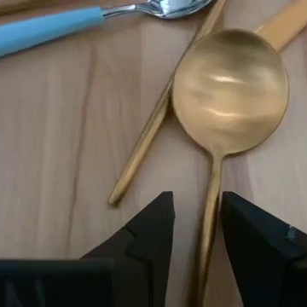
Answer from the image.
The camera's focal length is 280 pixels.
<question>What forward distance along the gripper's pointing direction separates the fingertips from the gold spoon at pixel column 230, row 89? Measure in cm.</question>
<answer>About 2.4 centimeters, forward only.</answer>
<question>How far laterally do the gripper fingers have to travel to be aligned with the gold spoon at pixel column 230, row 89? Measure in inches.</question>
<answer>0.6 inches right.</answer>
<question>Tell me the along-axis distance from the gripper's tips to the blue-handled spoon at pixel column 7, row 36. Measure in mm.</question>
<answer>49 millimeters along the approach axis.</answer>
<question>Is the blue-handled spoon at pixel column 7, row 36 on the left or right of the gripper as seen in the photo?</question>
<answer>Confirmed: left.</answer>
